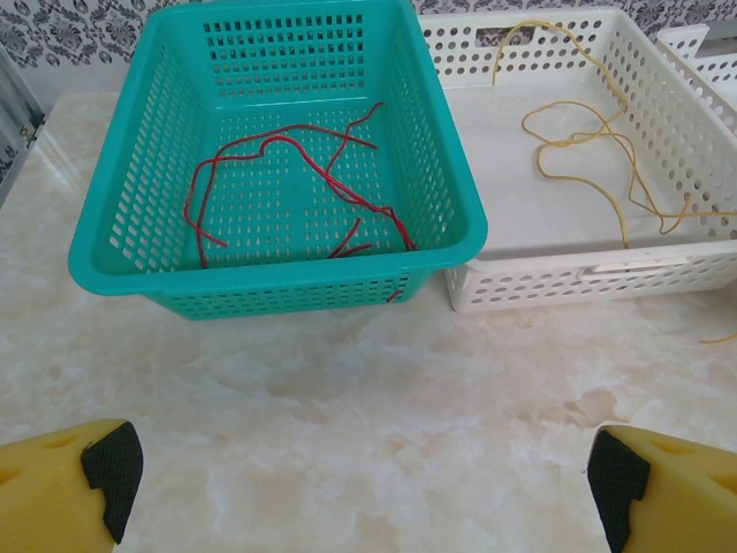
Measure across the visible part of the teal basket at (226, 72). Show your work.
True span ≈ 26.0 cm
Edge pixels: (96, 170), (458, 140)
Span in the image = √((458 - 96)² + (170 - 140)²) = 363 px
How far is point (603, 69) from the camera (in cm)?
51.2
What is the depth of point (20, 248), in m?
0.414
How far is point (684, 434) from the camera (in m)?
0.315
